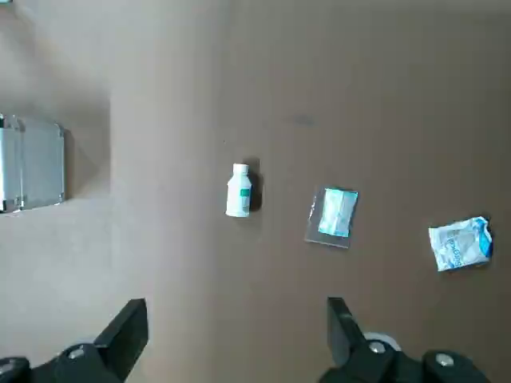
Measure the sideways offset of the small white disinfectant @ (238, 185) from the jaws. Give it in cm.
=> Left 2.7 cm
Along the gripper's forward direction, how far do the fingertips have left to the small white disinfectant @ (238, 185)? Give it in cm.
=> Approx. 43.5 cm
